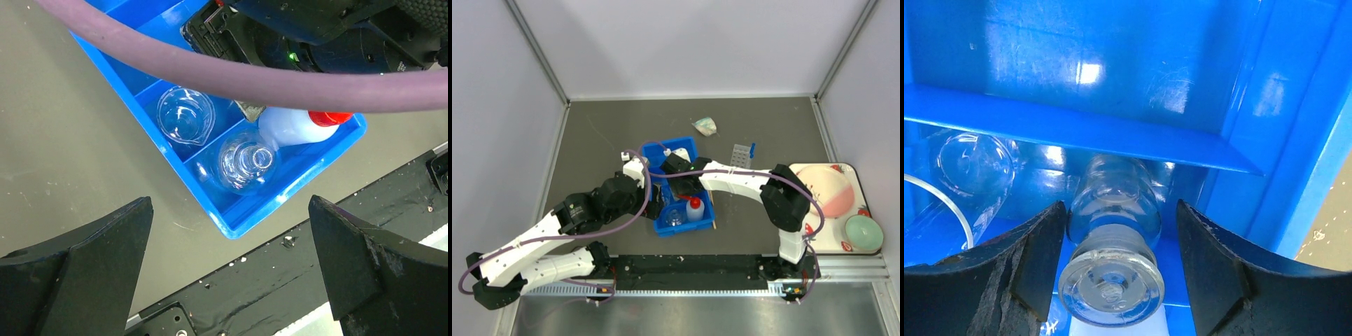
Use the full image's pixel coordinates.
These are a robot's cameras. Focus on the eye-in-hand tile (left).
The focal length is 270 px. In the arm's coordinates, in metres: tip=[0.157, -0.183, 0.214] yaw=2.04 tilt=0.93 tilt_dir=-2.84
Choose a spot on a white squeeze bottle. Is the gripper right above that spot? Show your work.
White squeeze bottle: pixel (297, 126)
Going straight down, the gripper lands at: (204, 193)
Gap right in the image ≈ 0.088 m
Gap up in the image ≈ 0.064 m
Image right, in the arm's axes = (cos(yaw), sin(yaw)) = (cos(2.04), sin(2.04)) = (-0.452, 0.892)
Image up, in the arm's axes = (-sin(yaw), cos(yaw)) = (-0.892, -0.452)
Move = gap right × image right + gap up × image up = 0.088 × (-0.452, 0.892) + 0.064 × (-0.892, -0.452) = (-0.097, 0.050) m
New position = tip + move = (0.157, -0.183) + (-0.097, 0.050) = (0.060, -0.133) m
Distance to move = √((-0.097)² + 0.050²) = 0.109 m
Lined up (within 0.02 m)? 0.109 ≥ 0.02, so no
